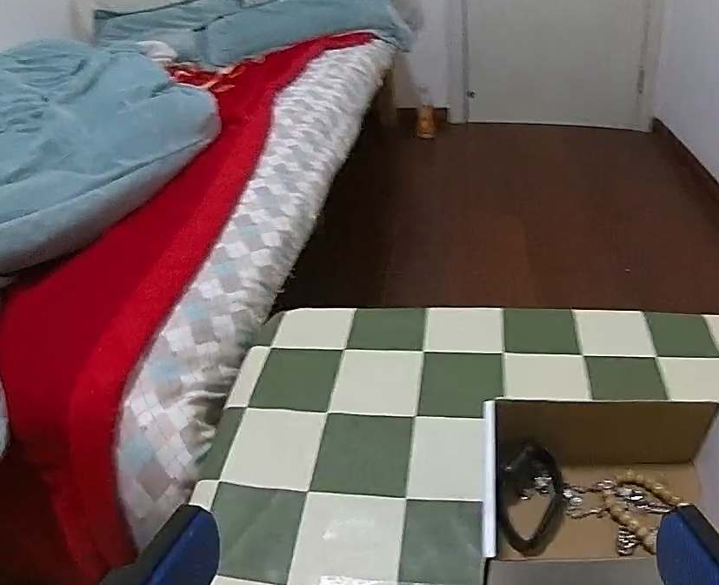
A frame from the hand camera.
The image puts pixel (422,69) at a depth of 6.9 ft.
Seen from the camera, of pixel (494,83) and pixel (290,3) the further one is pixel (494,83).
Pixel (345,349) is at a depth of 1.6 ft.
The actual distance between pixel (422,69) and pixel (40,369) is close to 6.7 ft.
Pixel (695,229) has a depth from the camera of 4.6 ft.
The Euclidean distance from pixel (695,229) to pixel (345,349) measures 4.6 ft.
